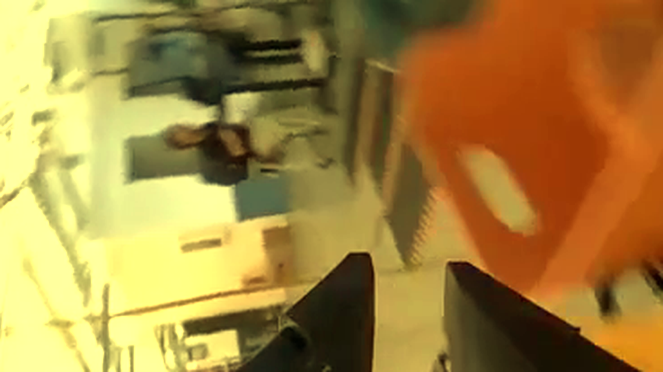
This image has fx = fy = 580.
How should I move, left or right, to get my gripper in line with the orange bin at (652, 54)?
right
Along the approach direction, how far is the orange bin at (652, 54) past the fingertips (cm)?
approximately 21.4 cm
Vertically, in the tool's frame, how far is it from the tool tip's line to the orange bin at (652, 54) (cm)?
up 1.6 cm
